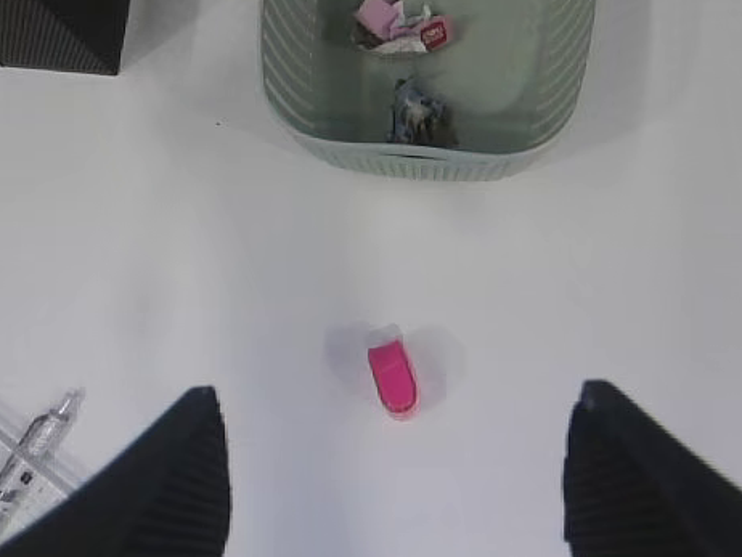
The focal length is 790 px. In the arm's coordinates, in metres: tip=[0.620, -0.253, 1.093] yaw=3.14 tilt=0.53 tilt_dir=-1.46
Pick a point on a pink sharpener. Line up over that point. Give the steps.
Pink sharpener: pixel (389, 360)
Going straight down, the gripper lands at: (416, 342)
Error right in the image: about -0.013 m
Error up in the image: about -0.008 m
Image right, in the arm's axes = (cos(yaw), sin(yaw)) = (cos(3.14), sin(3.14)) = (-1.000, 0.002)
Image up, in the arm's axes = (-sin(yaw), cos(yaw)) = (-0.002, -1.000)
Move = error right * image right + error up * image up = -0.013 * (-1.000, 0.002) + (-0.008) * (-0.002, -1.000) = (0.013, 0.008) m
Goal = tip + move = (0.620, -0.253) + (0.013, 0.008) = (0.633, -0.245) m
Length of the move = sqrt(0.013^2 + 0.008^2) = 0.015 m
Lined up to begin with (within 0.02 m)? 0.015 < 0.02, so yes
